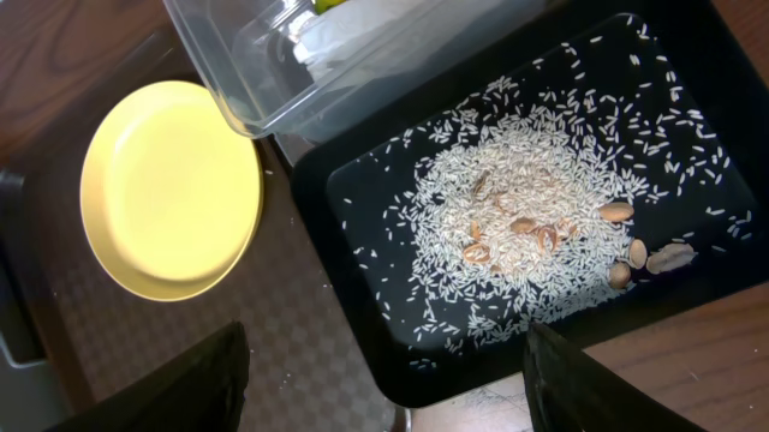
Q: how should the end effector move to reach the black tray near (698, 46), relative to itself
(in mm) Answer in JSON. Count right and down and forward as positive.
A: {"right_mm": 188, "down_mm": -67, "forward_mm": 180}
